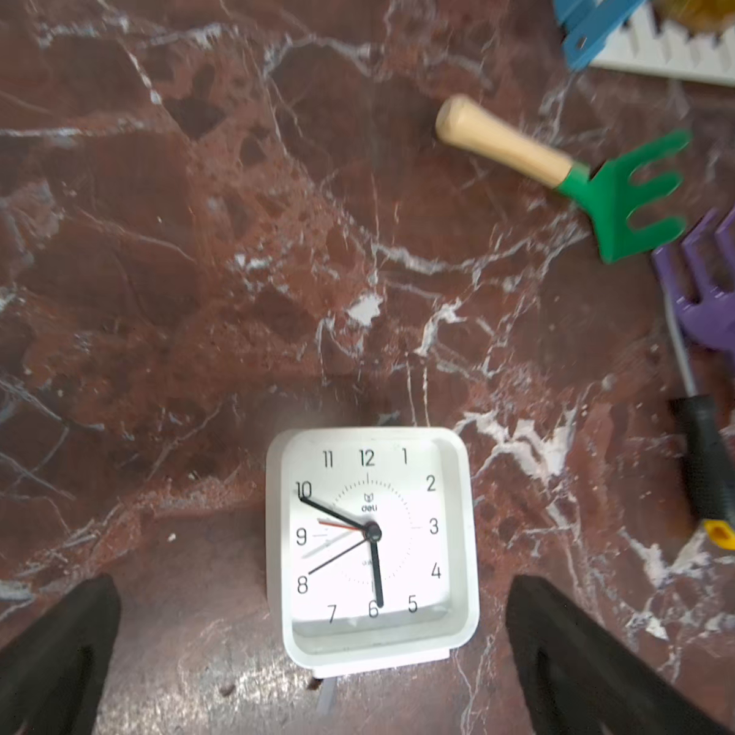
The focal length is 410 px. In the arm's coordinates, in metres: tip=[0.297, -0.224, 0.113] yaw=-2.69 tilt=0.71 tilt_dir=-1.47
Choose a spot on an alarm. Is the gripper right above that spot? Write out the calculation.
Alarm: pixel (371, 527)
Spot straight below the gripper: (247, 522)
Offset right in the image ~ 0.046 m
Offset up in the image ~ 0.001 m
Image right, in the arm's axes = (cos(yaw), sin(yaw)) = (cos(-2.69), sin(-2.69)) = (-0.900, -0.436)
Image up, in the arm's axes = (-sin(yaw), cos(yaw)) = (0.436, -0.900)
Move = offset right * image right + offset up * image up = 0.046 * (-0.900, -0.436) + 0.001 * (0.436, -0.900) = (-0.041, -0.021) m
Target = tip + move = (0.297, -0.224) + (-0.041, -0.021) = (0.256, -0.245) m
Distance to move = sqrt((-0.041)**2 + (-0.021)**2) = 0.046 m
Lined up (within 0.02 m)? 0.046 >= 0.02, so no
